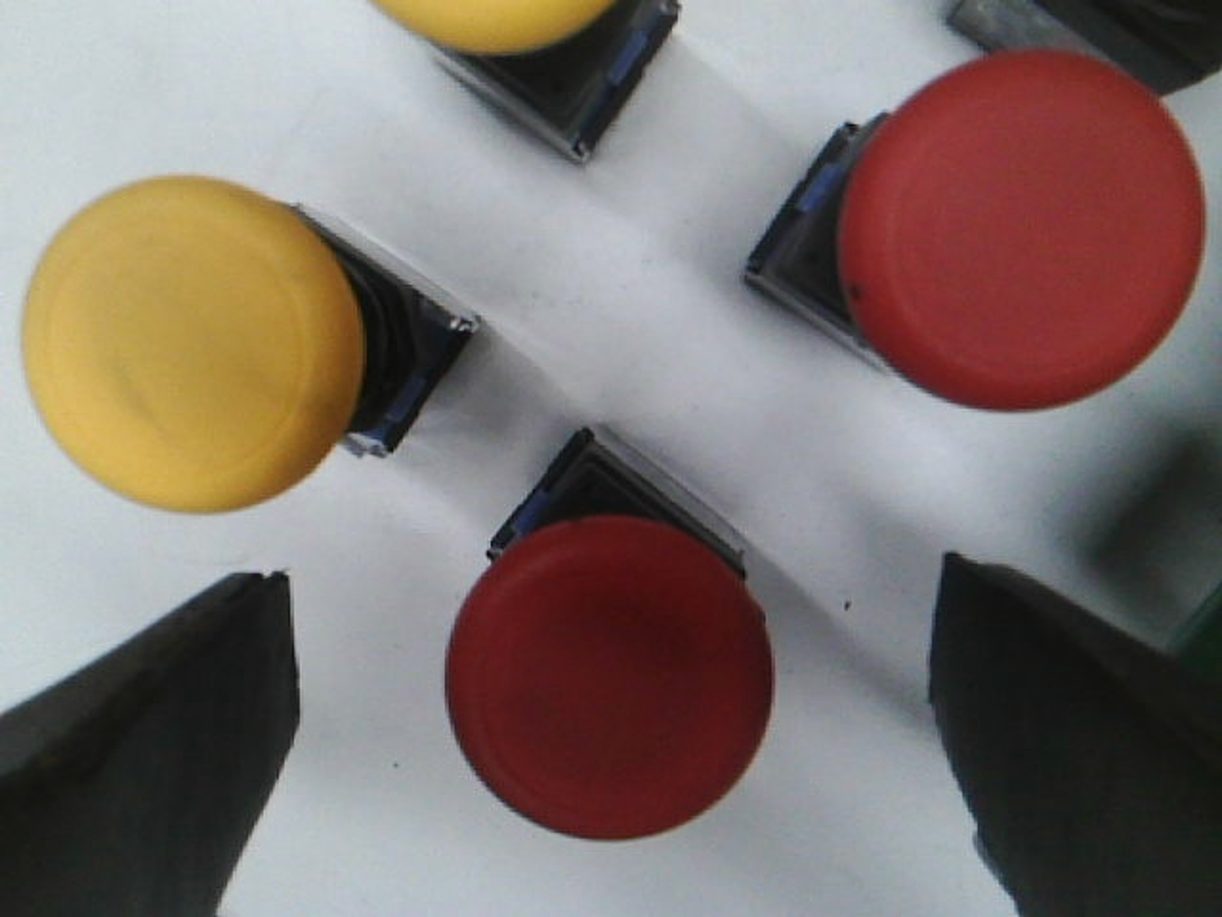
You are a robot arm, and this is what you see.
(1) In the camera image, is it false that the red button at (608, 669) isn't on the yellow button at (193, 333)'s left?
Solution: No
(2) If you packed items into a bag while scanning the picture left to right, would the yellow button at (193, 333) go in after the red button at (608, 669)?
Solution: No
